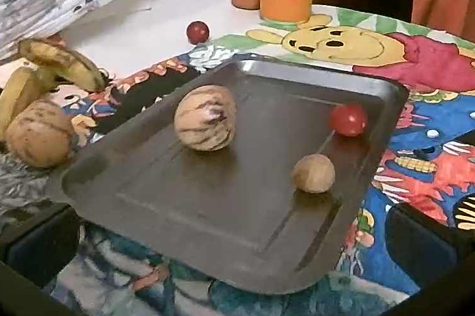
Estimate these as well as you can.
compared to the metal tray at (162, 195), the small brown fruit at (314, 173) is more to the right in this shot.
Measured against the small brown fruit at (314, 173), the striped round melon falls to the left in the image.
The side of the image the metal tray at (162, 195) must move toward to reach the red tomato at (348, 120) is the right.
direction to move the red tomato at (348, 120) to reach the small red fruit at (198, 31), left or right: left
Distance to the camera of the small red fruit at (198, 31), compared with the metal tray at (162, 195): farther.
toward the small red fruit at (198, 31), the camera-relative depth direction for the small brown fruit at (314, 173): farther
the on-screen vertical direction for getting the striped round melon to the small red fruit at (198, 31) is up
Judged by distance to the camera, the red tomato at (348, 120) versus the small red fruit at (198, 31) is closer.
